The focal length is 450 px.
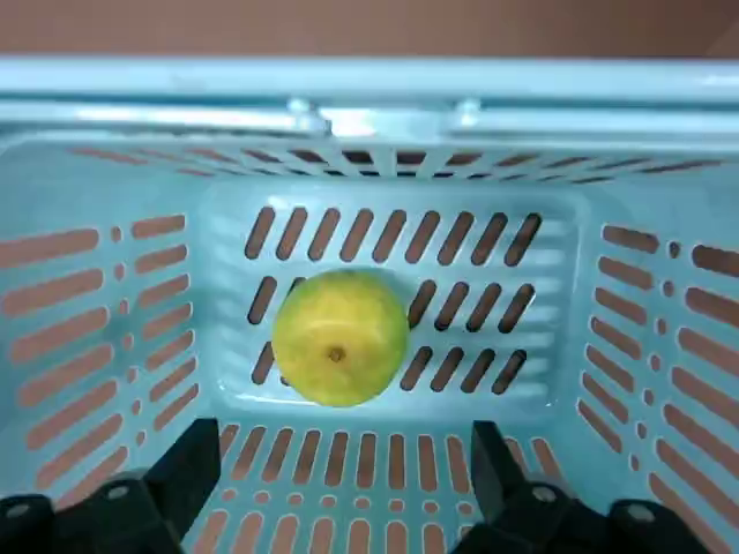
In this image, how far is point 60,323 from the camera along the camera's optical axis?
0.631 ft

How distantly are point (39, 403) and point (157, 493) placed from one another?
11.6 centimetres

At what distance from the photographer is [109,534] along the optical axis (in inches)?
3.13

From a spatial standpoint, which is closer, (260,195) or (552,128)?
(552,128)

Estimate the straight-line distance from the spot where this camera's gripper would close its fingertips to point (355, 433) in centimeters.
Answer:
16.2

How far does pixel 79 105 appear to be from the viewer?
11.8cm

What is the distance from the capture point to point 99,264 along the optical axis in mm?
212

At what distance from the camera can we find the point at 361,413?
1.065 feet

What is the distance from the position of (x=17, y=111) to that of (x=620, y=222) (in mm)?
268

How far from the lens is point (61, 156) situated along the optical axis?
0.515 ft

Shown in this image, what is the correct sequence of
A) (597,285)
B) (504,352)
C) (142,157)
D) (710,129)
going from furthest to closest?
(504,352) → (597,285) → (142,157) → (710,129)

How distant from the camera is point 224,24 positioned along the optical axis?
0.27 metres

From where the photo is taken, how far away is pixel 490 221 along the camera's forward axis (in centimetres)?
29.2

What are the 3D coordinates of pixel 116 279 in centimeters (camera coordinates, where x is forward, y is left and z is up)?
(22.3, 12.8, 0.2)

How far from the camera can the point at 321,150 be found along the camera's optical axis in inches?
5.94

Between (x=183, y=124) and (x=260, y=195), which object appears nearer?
(x=183, y=124)

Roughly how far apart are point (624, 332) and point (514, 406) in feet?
0.34

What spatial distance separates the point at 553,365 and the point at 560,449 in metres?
0.06

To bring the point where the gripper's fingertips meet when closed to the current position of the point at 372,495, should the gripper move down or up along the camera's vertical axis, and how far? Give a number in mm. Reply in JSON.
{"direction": "down", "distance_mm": 72}

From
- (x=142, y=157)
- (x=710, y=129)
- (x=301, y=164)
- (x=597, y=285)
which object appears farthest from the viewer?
(x=597, y=285)

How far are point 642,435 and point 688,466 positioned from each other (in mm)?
31

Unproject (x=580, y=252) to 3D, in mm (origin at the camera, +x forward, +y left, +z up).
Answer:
(291, -136, 20)

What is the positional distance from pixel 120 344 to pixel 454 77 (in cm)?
20.9

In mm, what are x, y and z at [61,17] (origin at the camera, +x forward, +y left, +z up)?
(274, 190, 163)

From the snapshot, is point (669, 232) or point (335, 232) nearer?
point (669, 232)

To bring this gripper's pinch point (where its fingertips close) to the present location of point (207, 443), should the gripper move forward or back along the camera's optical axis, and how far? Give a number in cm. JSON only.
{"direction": "back", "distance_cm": 2.4}

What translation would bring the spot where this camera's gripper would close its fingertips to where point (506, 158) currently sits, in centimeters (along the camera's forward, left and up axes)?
(0.4, -5.6, 9.5)
